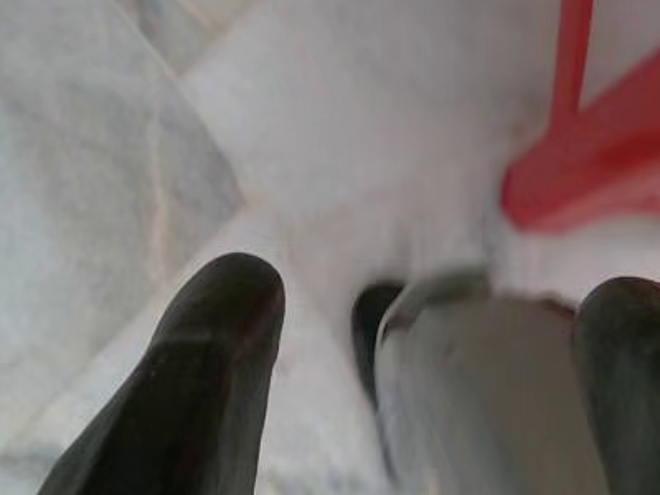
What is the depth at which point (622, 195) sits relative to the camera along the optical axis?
1.564 feet

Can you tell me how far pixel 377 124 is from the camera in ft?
2.091

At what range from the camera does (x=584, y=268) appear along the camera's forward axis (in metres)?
0.623

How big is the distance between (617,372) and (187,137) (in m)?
0.597

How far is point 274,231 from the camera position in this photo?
0.634 metres

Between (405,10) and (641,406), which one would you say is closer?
(641,406)

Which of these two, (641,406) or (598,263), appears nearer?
(641,406)

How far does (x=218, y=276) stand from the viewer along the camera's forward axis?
0.099 metres

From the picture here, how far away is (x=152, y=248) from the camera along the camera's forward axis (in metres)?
0.637

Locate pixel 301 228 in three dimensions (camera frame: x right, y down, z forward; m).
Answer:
(-0.027, -0.017, 0.633)

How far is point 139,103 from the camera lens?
0.646m

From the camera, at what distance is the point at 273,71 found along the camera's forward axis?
644 millimetres

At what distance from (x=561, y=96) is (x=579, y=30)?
0.051 metres

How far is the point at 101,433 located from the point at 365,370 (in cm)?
56.7

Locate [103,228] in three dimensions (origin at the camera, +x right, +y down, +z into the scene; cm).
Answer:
(-21.0, -1.7, 64.0)

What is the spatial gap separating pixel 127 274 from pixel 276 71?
235mm

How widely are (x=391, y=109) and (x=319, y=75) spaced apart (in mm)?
76

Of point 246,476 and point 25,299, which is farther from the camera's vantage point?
point 25,299

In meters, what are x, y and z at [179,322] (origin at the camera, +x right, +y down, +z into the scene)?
(-0.018, 0.009, 0.083)

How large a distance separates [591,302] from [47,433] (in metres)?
0.633

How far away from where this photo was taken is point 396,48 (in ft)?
2.106
